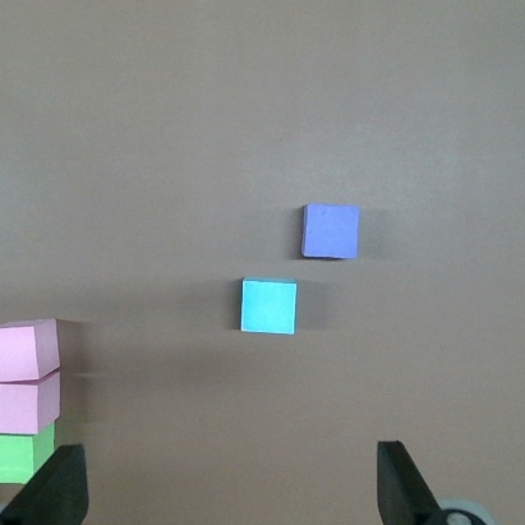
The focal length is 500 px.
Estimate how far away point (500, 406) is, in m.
0.629
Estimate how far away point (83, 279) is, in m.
0.622
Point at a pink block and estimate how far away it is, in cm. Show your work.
Pixel: (23, 348)
Opposite edges: (20, 323), (24, 380)
Size in pixels = sqrt((24 - 20)^2 + (380 - 323)^2) = 57 px
Real size: about 6.7 cm
Depth = focal length * real size / size in pixels = 500 * 6.7 / 57 = 58.8 cm
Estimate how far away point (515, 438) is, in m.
0.632
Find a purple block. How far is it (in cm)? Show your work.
Pixel: (23, 408)
Opposite edges: (23, 382), (24, 433)
Size in pixels = sqrt((24 - 23)^2 + (433 - 382)^2) = 51 px
Real size: about 6.1 cm
Depth = focal length * real size / size in pixels = 500 * 6.1 / 51 = 59.8 cm
